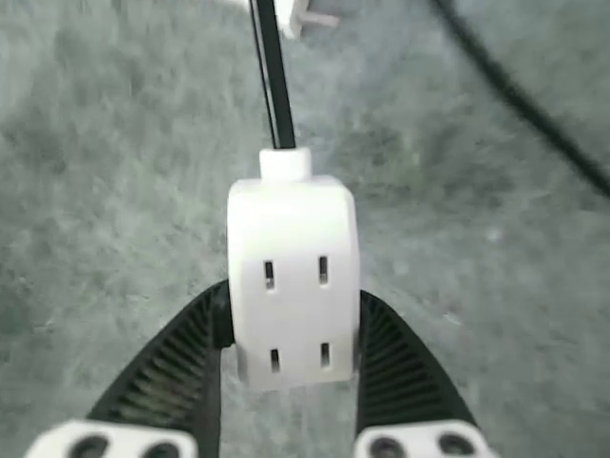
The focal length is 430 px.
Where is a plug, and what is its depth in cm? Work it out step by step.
Location: (293, 253)
Opposite edges: (288, 150), (299, 385)
Span in the image = sqrt((299 - 288)^2 + (385 - 150)^2) = 235 px
Actual span ≈ 6.2 cm
Distance = focal length * actual span / span in the image = 430 * 6.2 / 235 = 11.3 cm
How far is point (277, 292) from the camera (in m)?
0.108
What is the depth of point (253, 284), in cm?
10.7
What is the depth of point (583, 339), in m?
0.180
